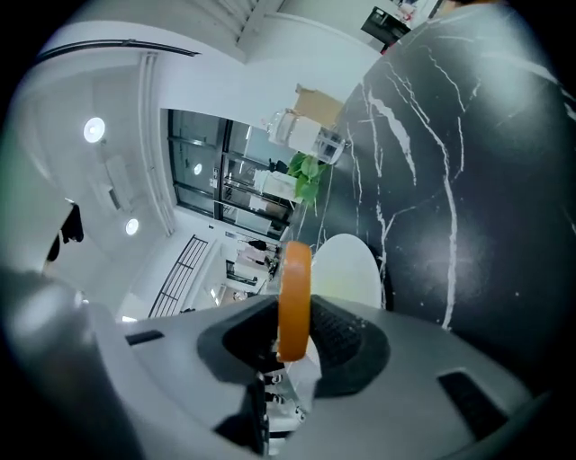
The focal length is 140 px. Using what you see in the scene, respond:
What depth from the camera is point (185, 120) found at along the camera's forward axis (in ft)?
7.751

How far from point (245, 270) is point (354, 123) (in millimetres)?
5271

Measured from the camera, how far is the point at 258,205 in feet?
13.654

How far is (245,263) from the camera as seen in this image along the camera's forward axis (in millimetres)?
4691

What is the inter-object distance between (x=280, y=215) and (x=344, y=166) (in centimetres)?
414.8

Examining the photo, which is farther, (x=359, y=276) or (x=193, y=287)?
(x=193, y=287)

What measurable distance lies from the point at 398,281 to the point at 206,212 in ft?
17.981

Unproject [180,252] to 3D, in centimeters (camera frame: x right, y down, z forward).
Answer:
(-410.7, 87.7, 413.4)

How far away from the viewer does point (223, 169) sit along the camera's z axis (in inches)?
133.07

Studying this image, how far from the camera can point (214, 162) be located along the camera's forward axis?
10.420 ft

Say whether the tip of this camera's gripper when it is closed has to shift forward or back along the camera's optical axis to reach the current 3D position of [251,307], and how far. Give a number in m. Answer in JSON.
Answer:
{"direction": "back", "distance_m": 0.031}

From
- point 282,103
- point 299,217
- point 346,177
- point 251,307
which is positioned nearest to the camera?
point 251,307

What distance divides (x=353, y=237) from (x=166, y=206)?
594.1 cm

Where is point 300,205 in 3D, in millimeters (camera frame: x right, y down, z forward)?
(31, -96, 544)

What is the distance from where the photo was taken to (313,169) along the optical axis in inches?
14.38

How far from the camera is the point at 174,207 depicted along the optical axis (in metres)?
4.085

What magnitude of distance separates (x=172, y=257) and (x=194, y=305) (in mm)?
1876

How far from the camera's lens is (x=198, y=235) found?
194.58 inches

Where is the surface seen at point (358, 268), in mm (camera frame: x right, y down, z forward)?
(65, 38, 123)

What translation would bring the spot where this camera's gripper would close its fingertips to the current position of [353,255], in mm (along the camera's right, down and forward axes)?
(72, -25, 30)

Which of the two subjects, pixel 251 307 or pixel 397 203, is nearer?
pixel 251 307

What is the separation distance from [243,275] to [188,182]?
13.030 feet

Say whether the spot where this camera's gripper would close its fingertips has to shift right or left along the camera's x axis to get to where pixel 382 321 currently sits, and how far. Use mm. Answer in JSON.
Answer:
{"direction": "right", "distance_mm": 54}

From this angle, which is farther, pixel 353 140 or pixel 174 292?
pixel 174 292

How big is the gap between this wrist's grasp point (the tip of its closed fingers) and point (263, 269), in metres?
4.855

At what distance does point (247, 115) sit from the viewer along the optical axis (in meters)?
2.184

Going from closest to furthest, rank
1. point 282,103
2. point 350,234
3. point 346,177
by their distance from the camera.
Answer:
point 350,234 < point 346,177 < point 282,103
